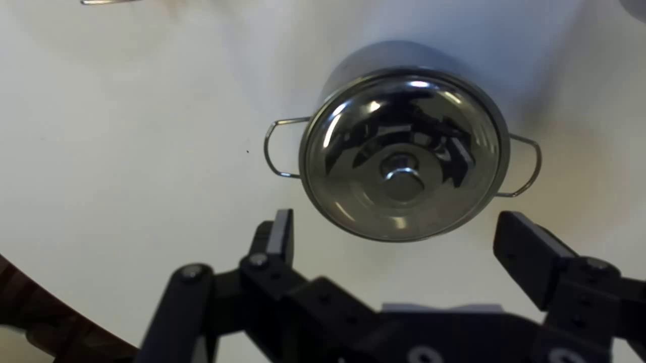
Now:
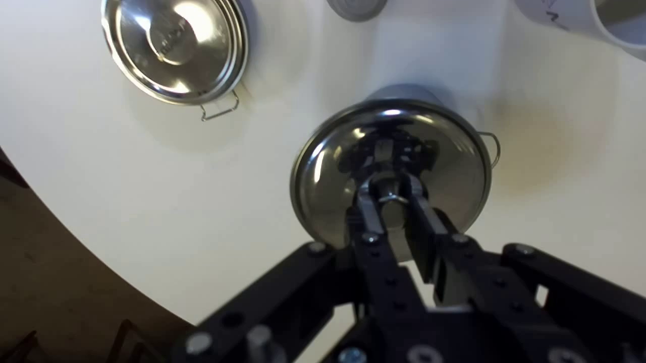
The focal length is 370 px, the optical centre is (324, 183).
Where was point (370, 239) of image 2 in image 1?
on the gripper
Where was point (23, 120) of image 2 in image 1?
out of view
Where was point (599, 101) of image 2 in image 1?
out of view
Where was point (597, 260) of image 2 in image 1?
hidden
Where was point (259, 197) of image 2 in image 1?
[170, 154]
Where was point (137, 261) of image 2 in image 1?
out of view
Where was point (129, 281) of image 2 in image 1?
out of view
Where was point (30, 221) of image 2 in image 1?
out of view
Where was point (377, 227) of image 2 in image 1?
on the gripper
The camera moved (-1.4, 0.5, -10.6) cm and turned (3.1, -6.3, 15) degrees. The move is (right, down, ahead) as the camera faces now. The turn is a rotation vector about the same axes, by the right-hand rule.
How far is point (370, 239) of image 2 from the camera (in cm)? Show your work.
Match in image 1: it moves with the camera, so can't triangulate
Estimated depth ≈ 12.9 cm
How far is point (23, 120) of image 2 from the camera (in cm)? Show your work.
Match in image 1: out of view, so can't triangulate
Estimated depth ≈ 35.5 cm
